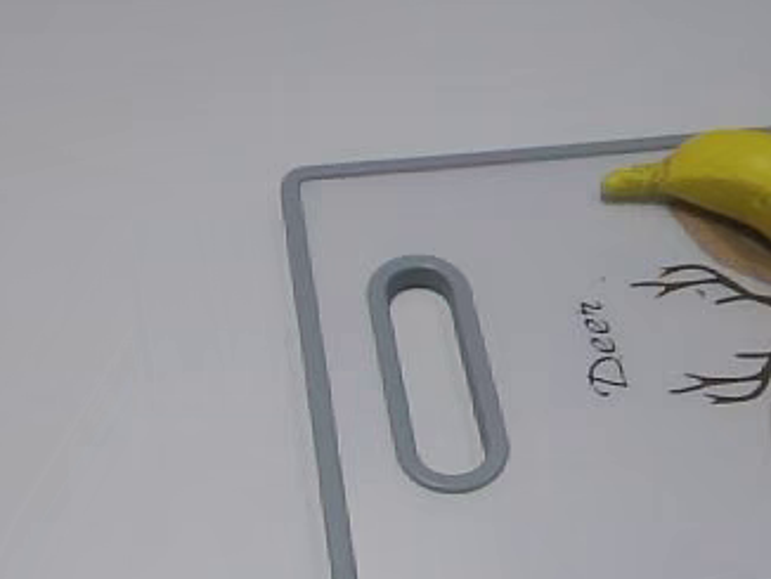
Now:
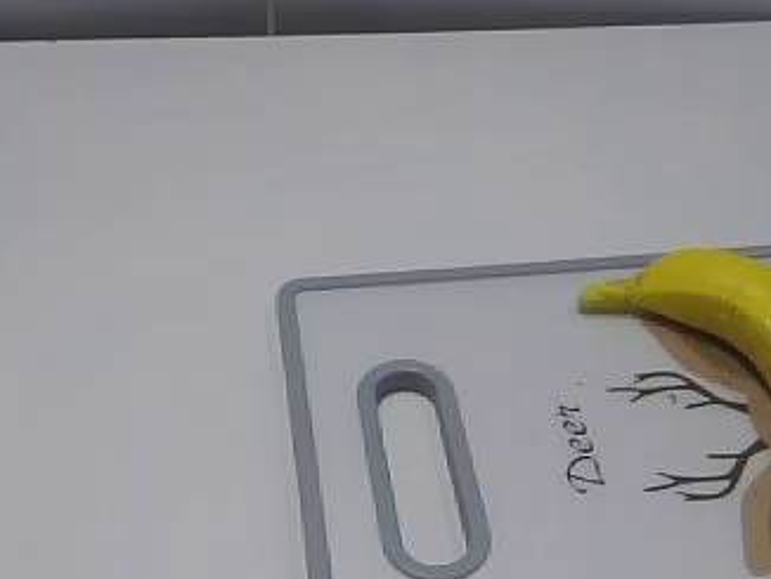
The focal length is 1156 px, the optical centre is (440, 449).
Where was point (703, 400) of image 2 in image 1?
[733, 295]
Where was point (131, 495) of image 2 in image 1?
[134, 402]
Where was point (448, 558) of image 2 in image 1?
[465, 467]
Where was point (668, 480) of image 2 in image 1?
[694, 382]
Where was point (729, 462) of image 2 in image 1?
[760, 361]
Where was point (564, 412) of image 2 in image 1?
[585, 309]
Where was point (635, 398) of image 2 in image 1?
[660, 293]
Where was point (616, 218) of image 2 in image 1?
[641, 96]
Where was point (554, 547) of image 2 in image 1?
[575, 453]
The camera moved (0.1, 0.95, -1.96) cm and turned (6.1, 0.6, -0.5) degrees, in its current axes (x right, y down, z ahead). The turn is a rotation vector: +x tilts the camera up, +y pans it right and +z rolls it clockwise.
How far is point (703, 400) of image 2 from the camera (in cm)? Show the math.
In image 1: (733, 295)
Lens distortion: small
Corrected for the turn = (733, 295) rotated by (-6.1, -0.6, 0.5) degrees = (719, 422)
Shift in y = 422 - 400 = 22 px
Pixels from centre = 422 - 449 = -27 px
Depth = (focal length × move down - pixels from centre × move ahead) / shift = (1156 × 0.95 - (-27) × (-1.96)) / 22 = (1098.2 - 52.92) / 22 = 1045.28 / 22 = 47.5 cm
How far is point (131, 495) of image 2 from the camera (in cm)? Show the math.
In image 1: (134, 402)
Lens distortion: small
Corrected for the turn = (134, 402) rotated by (-6.1, -0.6, 0.5) degrees = (121, 523)
Shift in y = 523 - 495 = 28 px
Pixels from centre = 523 - 449 = 74 px
Depth = (focal length × move down - pixels from centre × move ahead) / shift = (1156 × 0.95 - 74 × (-1.96)) / 28 = (1098.2 - (-145.04)) / 28 = 1243.24 / 28 = 44.4 cm
